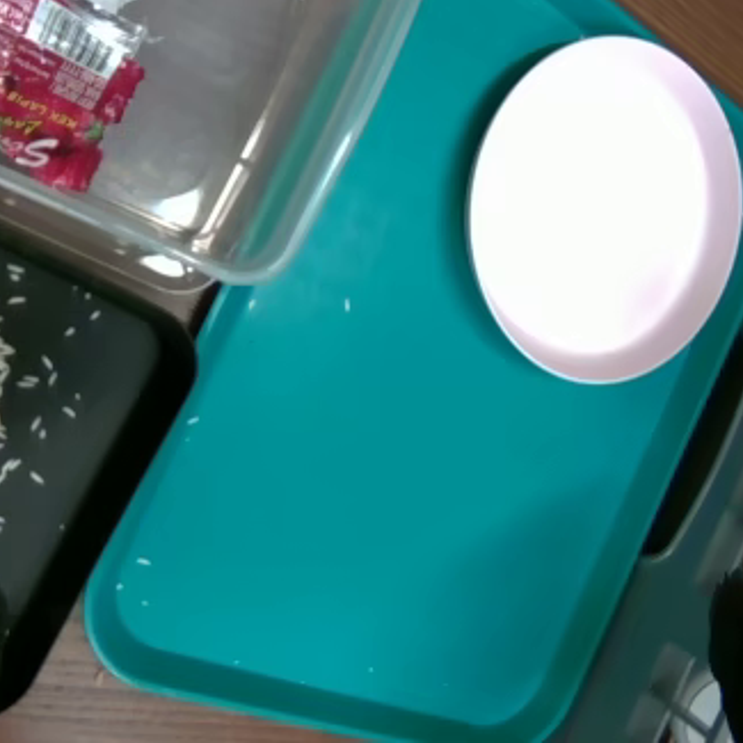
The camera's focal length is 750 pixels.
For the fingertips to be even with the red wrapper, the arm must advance 21.6 centimetres.
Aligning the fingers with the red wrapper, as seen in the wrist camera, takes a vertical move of 4.3 centimetres up.
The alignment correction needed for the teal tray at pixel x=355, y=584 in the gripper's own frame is 0.4 centimetres to the left and 22.5 centimetres down.
